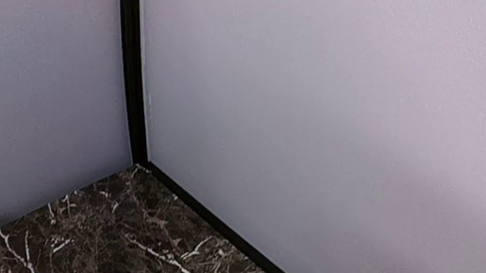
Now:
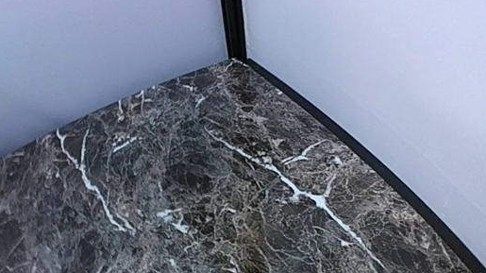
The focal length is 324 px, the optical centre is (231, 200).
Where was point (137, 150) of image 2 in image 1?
[72, 251]
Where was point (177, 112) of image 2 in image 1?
[99, 218]
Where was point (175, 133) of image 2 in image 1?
[99, 236]
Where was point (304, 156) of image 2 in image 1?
[196, 251]
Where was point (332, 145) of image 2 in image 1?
[216, 240]
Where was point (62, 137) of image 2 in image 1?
[6, 236]
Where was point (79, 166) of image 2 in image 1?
[27, 264]
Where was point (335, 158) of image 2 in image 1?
[219, 250]
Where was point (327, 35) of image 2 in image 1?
[211, 158]
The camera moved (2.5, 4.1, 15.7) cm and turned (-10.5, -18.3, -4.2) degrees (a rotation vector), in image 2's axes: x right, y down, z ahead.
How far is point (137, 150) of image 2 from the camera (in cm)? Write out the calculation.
Match in image 1: (72, 251)
Lens distortion: too large to triangulate
Estimated depth ≈ 42.3 cm
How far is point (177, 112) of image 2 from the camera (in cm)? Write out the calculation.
Match in image 1: (99, 218)
Lens distortion: too large to triangulate
Estimated depth ≈ 46.7 cm
